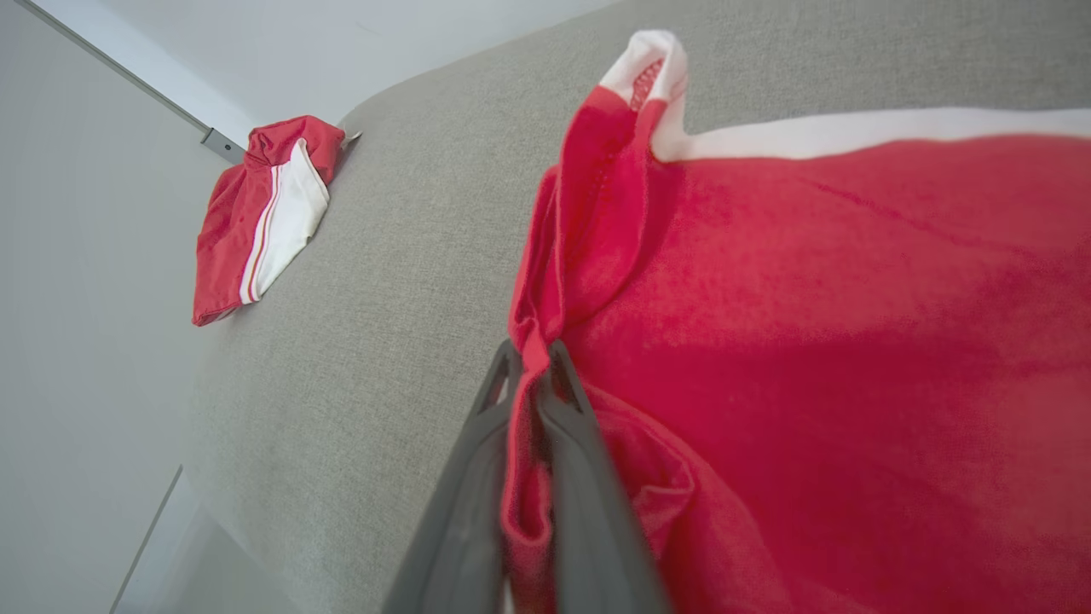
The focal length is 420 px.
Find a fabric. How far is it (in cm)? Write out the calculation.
Location: (270, 197)
Endpoints: (213, 320), (308, 116)
Apparent size = sqrt((308 - 213)^2 + (320 - 116)^2) = 225 px
Actual size ≈ 23.0 cm
Distance = focal length * actual size / apparent size = 420 * 23.0 / 225 = 42.9 cm
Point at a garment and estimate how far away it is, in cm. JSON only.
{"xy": [805, 280], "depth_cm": 14.4}
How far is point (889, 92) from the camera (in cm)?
15.7
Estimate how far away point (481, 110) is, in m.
0.32
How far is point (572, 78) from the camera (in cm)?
27.2
